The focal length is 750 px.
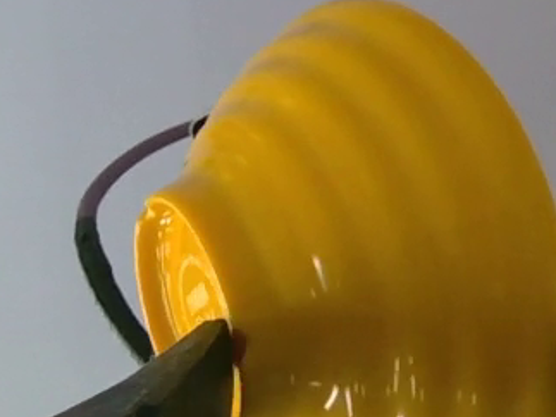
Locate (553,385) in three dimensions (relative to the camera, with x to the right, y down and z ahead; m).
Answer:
(0.051, 0.033, 0.131)

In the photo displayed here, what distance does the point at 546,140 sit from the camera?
0.719m

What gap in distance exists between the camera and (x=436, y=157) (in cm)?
13.1

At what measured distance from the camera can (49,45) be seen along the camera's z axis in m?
0.740

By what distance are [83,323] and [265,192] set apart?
65.5 cm

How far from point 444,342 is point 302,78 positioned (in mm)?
58

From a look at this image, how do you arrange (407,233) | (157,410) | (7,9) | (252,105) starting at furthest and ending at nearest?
(7,9), (252,105), (407,233), (157,410)

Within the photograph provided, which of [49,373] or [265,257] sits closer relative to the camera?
[265,257]

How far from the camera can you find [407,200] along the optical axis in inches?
5.17

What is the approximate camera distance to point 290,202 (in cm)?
13.8

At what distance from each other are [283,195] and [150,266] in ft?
0.160

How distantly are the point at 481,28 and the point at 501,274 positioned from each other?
63.7cm

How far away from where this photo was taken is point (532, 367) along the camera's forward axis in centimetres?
13.0

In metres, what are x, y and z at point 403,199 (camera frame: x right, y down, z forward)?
(0.022, -0.002, 0.131)

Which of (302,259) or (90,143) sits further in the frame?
(90,143)

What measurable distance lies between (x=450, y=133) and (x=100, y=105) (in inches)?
25.40

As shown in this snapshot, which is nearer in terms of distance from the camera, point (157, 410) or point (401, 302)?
point (157, 410)

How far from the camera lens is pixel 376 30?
14.5 cm

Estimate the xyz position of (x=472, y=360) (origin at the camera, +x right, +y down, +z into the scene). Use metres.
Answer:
(0.035, 0.028, 0.130)

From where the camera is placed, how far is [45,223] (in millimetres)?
754

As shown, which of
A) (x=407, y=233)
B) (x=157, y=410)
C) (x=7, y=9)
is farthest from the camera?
(x=7, y=9)

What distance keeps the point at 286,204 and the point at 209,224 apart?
0.016m

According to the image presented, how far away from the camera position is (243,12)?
72.8 centimetres
